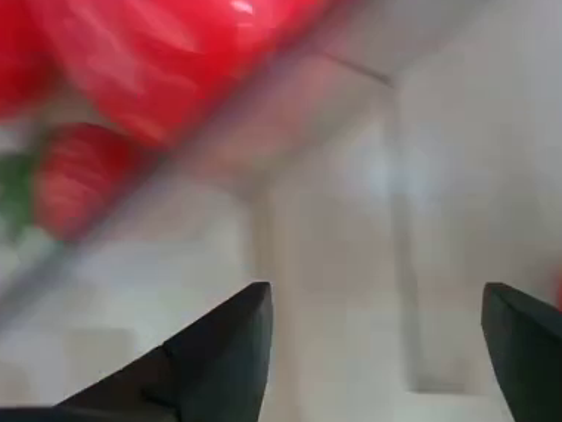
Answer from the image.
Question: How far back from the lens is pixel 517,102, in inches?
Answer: Approximately 4.4 inches.

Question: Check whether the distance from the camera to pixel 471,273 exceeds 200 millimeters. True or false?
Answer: False.

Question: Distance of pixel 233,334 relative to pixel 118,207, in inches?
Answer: Approximately 3.5 inches.

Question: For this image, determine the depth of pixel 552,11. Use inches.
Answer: Approximately 4.2 inches.

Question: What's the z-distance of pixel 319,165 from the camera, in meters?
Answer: Approximately 0.131 meters.

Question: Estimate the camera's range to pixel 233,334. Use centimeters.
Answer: Approximately 7.9 centimeters.

